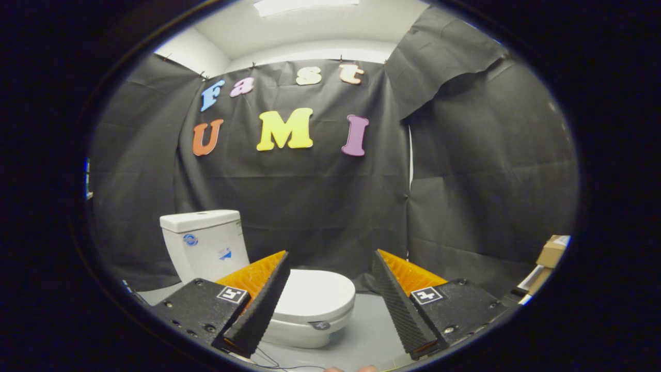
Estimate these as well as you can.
The point at <342, 123> lies at roughly 40in from the camera.
The point at <216, 198> lies at roughly 40in from the camera.
The point at <356, 88> lies at roughly 39in from the camera.
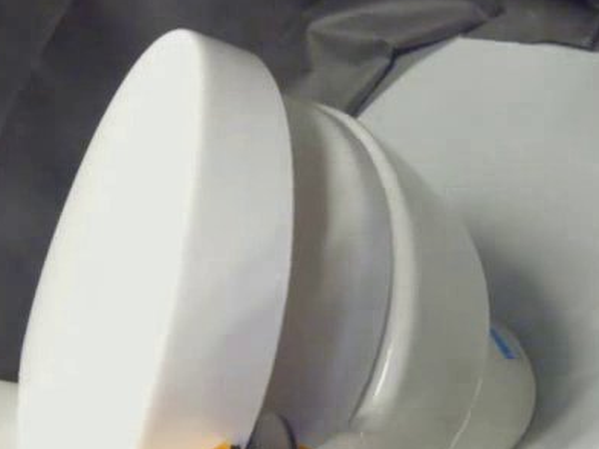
The point at <78, 118> lies at roughly 31in from the camera.
The point at <3, 309> lies at roughly 36in from the camera.
The point at <12, 45> lies at roughly 26in from the camera.
